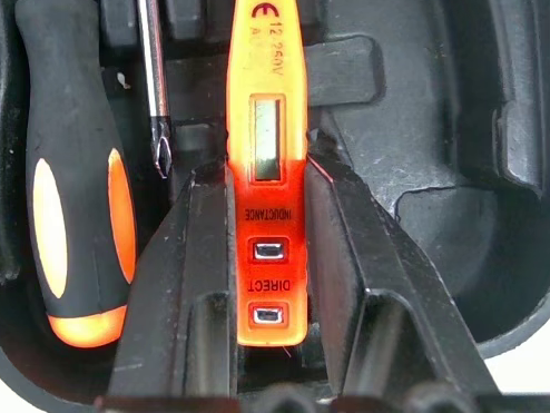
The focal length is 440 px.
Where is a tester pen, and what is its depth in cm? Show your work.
Location: (266, 101)
Endpoints: (227, 112), (306, 112)
Size in the image = 306 - 227 = 79 px
Real size ≈ 1.6 cm
Distance from the camera = focal length · real size / size in the image = 440 · 1.6 / 79 = 8.9 cm
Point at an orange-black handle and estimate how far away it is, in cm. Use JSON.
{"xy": [76, 214], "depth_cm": 9.4}
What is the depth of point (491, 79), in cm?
10.8
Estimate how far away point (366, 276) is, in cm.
6.0
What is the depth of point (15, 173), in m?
0.101
